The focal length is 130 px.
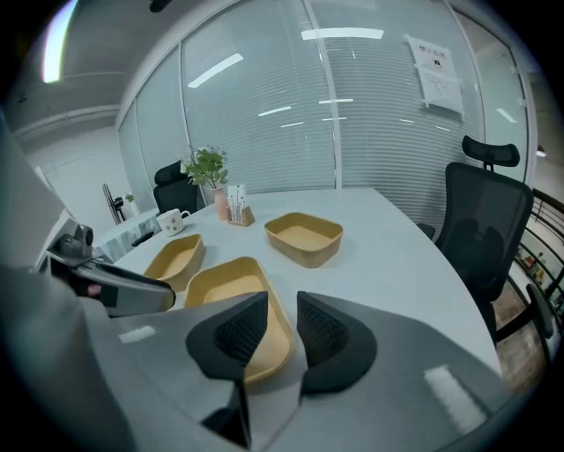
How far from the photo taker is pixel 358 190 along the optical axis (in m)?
0.641

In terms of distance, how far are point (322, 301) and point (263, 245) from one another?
0.240 m

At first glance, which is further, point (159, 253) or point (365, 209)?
point (365, 209)

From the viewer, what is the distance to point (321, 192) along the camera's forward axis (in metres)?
0.672

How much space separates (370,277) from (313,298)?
0.499 ft

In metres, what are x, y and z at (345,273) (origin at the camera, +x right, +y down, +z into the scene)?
(0.108, 0.078, 0.204)

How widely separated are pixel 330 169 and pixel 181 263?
31.18 inches

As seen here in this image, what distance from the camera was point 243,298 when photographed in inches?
3.57

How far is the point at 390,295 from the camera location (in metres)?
0.147

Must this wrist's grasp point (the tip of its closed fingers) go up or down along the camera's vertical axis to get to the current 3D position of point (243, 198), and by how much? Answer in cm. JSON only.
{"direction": "up", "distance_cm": 14.4}

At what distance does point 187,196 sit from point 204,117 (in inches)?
25.85

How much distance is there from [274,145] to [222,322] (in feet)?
2.828

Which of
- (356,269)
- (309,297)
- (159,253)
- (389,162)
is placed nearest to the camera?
(309,297)

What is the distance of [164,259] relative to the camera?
26.8cm

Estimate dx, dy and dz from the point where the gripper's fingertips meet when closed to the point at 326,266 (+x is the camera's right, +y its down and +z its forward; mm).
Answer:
(88, 18, 121)

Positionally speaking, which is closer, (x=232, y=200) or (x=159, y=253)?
(x=159, y=253)

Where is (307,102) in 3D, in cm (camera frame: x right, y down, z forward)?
(13.8, -66.5, 55.9)

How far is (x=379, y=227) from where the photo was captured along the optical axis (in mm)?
306

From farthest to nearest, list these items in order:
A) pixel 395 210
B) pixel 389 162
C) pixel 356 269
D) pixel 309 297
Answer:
pixel 389 162 → pixel 395 210 → pixel 356 269 → pixel 309 297

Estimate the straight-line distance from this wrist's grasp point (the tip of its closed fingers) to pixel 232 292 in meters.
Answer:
0.125

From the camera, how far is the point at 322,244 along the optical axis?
27.9cm

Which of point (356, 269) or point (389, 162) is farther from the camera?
point (389, 162)

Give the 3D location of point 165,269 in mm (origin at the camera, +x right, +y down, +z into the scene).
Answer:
(-284, 106, 256)

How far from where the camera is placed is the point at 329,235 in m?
0.289

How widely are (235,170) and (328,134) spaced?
0.649 meters

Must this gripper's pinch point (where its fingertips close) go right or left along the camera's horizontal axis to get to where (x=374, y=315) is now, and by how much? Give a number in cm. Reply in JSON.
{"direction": "right", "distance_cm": 6.1}

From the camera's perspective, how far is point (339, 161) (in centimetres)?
64.9
